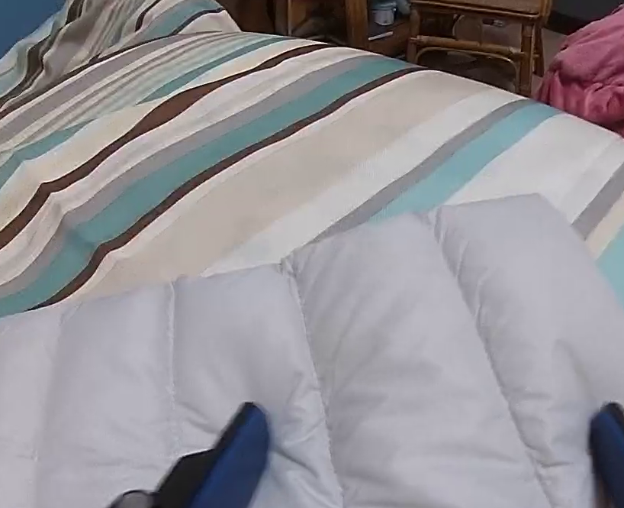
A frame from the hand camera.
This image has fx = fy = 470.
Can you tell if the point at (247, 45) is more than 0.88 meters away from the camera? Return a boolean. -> false
